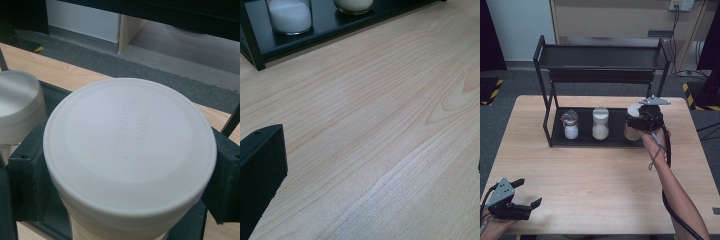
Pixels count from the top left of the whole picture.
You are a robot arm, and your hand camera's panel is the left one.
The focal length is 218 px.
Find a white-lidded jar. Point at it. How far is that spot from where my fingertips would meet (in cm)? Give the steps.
Where the fingertips would meet: at (119, 132), depth: about 11.2 cm
White-lidded jar: at (128, 150), depth: about 7.2 cm
Ahead = object depth - fingertip depth = 7.2 - 11.2 = -4.0 cm
Right of the fingertips: about 0.0 cm
Down from the fingertips: about 0.3 cm
Total distance = sqrt(ahead^2 + right^2 + down^2) = sqrt((-4.0)^2 + 0.0^2 + 0.3^2) = 4.0 cm
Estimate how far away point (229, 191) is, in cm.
7.4
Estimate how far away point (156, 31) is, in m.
1.959
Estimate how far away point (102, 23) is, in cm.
162.9
